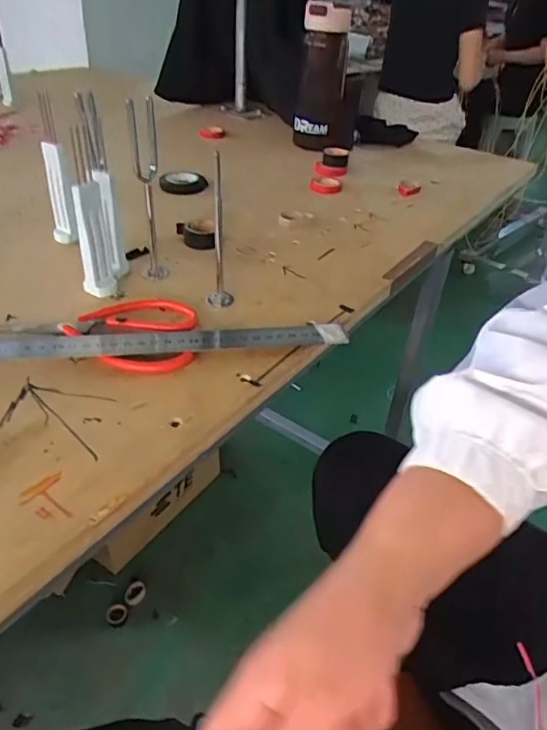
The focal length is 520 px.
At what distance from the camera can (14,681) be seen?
0.855 meters

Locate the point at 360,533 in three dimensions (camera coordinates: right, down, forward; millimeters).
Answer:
(42, 82, 256)

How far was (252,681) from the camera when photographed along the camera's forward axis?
0.732ft

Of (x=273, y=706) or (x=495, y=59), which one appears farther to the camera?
(x=495, y=59)

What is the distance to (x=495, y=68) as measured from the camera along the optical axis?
2341 millimetres

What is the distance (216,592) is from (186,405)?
77.5 cm

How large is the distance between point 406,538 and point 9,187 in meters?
0.629

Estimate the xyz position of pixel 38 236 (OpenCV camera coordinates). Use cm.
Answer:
(-24.7, -13.5, 55.1)

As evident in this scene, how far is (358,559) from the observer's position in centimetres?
24.3

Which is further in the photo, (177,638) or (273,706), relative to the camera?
(177,638)

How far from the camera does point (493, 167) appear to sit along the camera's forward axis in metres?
0.851

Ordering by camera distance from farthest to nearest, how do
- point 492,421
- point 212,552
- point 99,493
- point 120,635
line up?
1. point 212,552
2. point 120,635
3. point 99,493
4. point 492,421

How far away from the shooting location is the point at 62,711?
33.65 inches

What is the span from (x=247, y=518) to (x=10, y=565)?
872 millimetres

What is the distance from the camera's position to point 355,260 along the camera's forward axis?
560 mm

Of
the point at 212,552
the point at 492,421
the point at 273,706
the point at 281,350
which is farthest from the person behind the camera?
the point at 212,552

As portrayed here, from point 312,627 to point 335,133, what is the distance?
0.880 meters

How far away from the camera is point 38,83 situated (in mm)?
1237

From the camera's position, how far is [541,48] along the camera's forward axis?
2.350 metres

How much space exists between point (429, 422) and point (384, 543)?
8.8 centimetres

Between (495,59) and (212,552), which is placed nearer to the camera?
(212,552)

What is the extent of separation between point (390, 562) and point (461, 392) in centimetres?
9.9

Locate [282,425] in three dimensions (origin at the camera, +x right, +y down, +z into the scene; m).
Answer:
(0.018, 0.121, 1.047)
